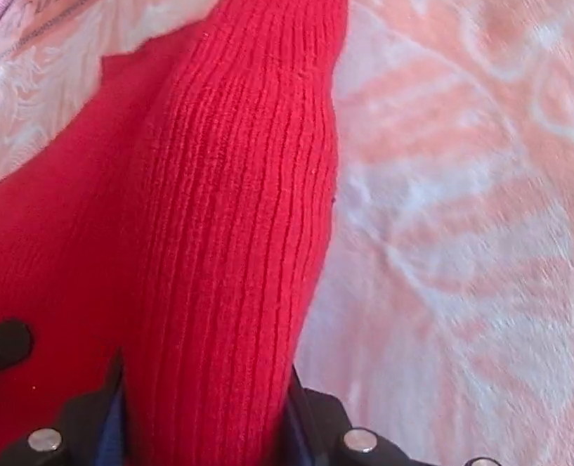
nearer item, the pink blanket at pixel [518, 216] vs the red knitted sweater at pixel [223, 188]: The red knitted sweater
point [381, 400]/point [254, 202] closer to camera: Point [254, 202]
point [298, 101] distance from viewpoint: 11.9 cm
depth to point [362, 356]: 14.6 cm
